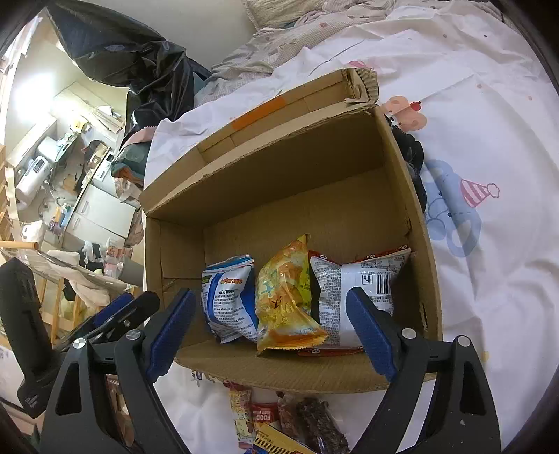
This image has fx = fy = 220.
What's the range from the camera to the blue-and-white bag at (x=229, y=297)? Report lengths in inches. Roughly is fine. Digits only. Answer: 8
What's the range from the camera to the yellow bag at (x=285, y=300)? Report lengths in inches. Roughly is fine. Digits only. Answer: 7
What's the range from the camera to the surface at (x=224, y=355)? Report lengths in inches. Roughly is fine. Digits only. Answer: 8
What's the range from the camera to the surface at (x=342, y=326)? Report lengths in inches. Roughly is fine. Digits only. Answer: 6
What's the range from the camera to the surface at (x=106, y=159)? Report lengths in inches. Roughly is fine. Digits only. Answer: 84
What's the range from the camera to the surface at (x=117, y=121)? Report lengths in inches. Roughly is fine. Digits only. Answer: 87
